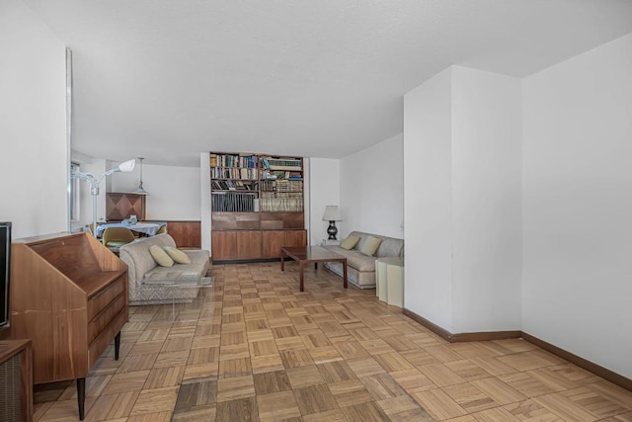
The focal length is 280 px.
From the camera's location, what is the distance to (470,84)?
2510mm

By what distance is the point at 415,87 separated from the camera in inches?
114

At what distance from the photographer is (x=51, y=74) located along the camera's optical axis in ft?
6.59

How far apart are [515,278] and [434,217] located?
92cm

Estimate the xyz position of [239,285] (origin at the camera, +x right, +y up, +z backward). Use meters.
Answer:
(-1.18, -1.14, -4.31)

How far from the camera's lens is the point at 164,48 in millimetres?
2148

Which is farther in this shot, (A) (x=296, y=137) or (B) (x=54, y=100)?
(A) (x=296, y=137)

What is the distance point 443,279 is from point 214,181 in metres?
5.02

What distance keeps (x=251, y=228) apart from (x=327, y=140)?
8.89 feet

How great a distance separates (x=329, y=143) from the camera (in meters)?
5.32

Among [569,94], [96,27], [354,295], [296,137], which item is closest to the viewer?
[96,27]

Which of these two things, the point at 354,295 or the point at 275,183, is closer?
the point at 354,295

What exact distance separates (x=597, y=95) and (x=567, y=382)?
6.77ft

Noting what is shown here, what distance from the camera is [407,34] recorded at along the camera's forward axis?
1.97m

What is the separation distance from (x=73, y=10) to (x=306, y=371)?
9.25ft

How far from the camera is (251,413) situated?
1.58 meters

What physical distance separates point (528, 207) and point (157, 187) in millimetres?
8369

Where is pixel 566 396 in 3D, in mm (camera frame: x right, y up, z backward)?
(1573, -1167, -1762)

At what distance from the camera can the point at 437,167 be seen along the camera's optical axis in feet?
8.63

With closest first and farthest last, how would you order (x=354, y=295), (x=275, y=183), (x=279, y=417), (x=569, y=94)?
(x=279, y=417)
(x=569, y=94)
(x=354, y=295)
(x=275, y=183)

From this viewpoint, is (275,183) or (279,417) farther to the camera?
(275,183)

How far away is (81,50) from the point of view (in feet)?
7.23

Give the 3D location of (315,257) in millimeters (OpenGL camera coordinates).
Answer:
(-7, -703, -4246)
